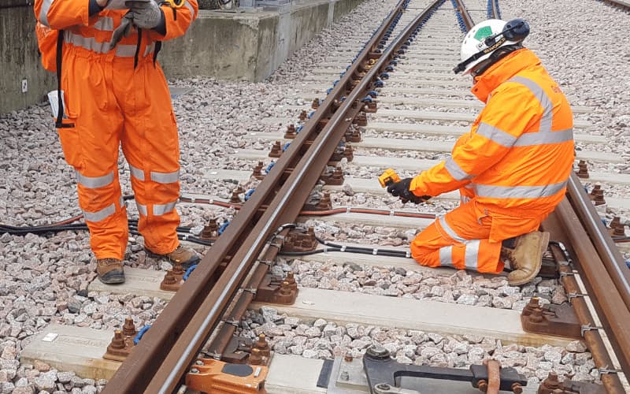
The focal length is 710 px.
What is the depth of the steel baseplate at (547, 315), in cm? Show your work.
Endpoints: (520, 317), (580, 325)
Actual size ≈ 26.8 cm
Apparent size = √((580 − 520)² + (325 − 317)²) = 61 px
Depth = focal length × actual size ÷ apparent size = 710 × 26.8 ÷ 61 = 311.9 cm
